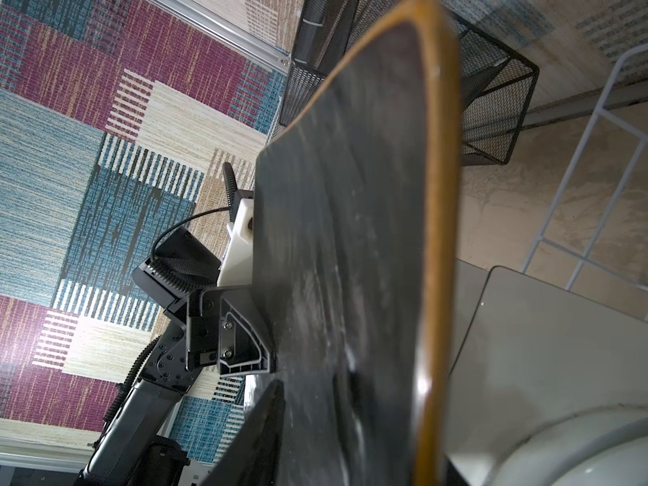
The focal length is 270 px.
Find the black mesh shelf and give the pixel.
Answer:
[497,106]

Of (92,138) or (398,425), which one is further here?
(92,138)

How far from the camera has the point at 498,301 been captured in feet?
0.50

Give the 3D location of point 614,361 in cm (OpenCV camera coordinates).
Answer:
(14.7, 5.6, 13.2)

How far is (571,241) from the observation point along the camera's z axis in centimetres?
32.0

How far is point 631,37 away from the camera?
0.930 feet

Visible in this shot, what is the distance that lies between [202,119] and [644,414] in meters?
0.77

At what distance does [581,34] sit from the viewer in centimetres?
30.5

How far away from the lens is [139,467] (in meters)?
0.38

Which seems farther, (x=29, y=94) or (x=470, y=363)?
(x=29, y=94)

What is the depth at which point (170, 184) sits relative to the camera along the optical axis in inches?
25.96

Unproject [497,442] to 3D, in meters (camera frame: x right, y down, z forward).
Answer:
(0.092, 0.099, 0.142)

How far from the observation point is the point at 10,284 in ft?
2.05

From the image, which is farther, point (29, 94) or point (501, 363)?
point (29, 94)

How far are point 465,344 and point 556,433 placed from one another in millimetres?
54

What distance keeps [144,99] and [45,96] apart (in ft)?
0.59

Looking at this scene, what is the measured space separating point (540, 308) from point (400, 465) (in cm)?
12.9

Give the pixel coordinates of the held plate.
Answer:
[349, 252]

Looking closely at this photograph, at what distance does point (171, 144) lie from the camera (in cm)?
64.6
